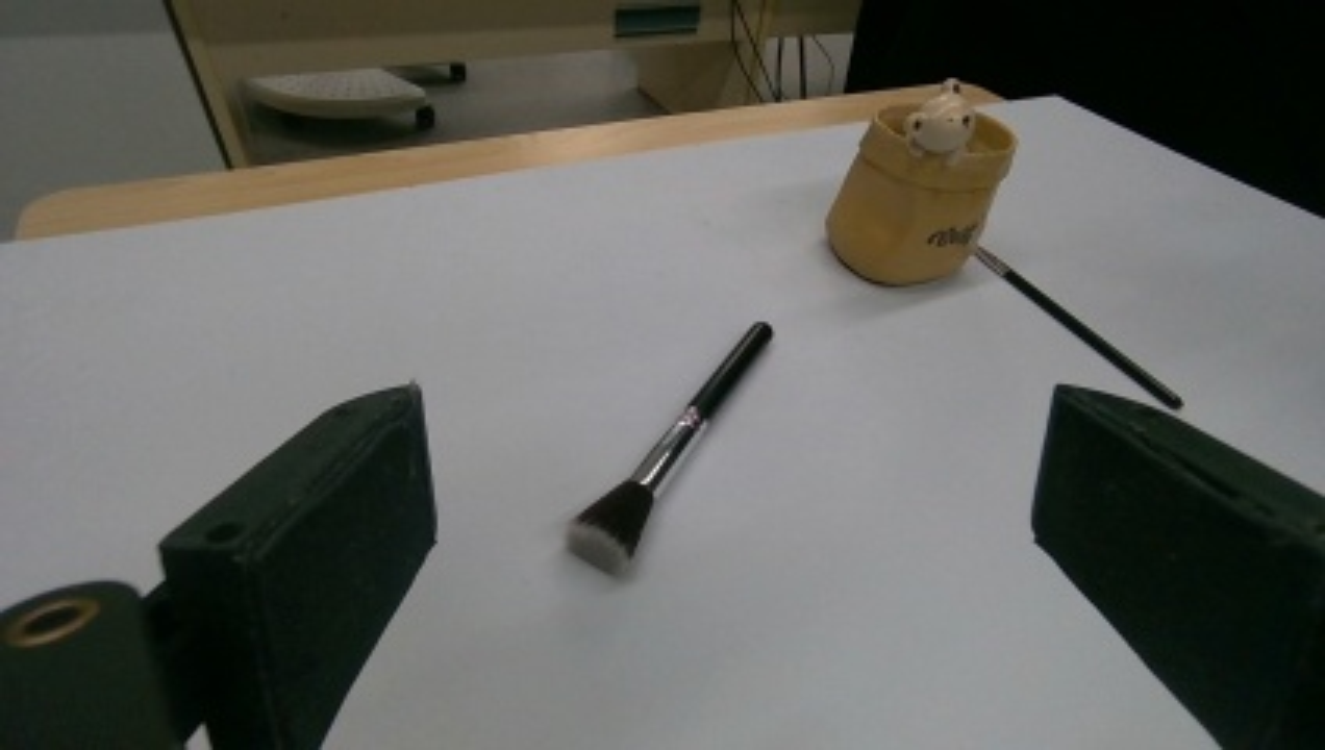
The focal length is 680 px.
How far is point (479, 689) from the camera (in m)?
0.198
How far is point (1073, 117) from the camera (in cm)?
60.9
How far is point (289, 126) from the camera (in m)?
1.787
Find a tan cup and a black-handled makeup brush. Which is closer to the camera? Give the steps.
Tan cup: pixel (907, 210), depth ≈ 34.5 cm
Black-handled makeup brush: pixel (604, 532), depth ≈ 22.4 cm
Depths: 22.4 < 34.5
Closer: black-handled makeup brush
